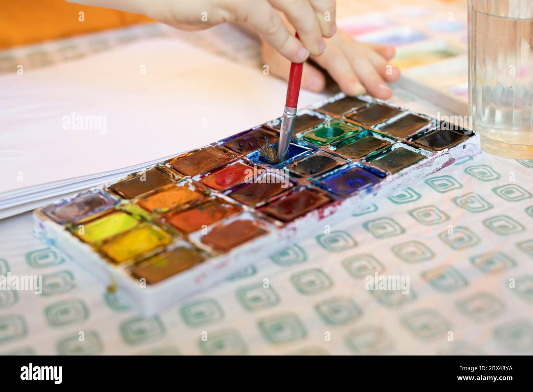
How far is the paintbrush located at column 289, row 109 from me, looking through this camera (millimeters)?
Approx. 393 mm

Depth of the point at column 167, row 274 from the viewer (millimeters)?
Approx. 327 mm

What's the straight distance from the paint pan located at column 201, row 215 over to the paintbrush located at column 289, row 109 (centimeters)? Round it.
Approx. 7 cm

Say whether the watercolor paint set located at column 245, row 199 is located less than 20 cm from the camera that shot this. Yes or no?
No

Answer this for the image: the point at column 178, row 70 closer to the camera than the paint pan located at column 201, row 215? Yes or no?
No

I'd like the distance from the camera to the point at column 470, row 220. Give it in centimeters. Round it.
Approx. 37 cm

